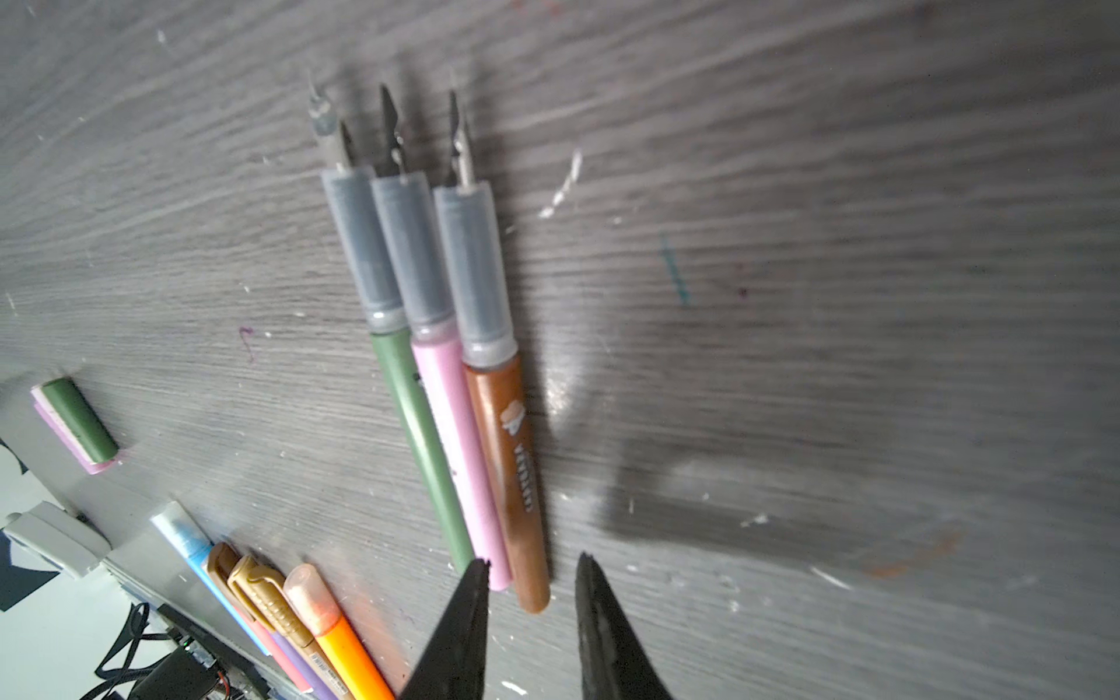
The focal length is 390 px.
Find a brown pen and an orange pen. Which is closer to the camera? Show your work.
Brown pen: pixel (464, 200), depth ≈ 6.7 cm
Orange pen: pixel (312, 601), depth ≈ 20.3 cm
Compare the depths: 6.7 < 20.3
Answer: brown pen
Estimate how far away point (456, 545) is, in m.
0.114
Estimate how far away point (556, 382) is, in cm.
8.6
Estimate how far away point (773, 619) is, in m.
0.091
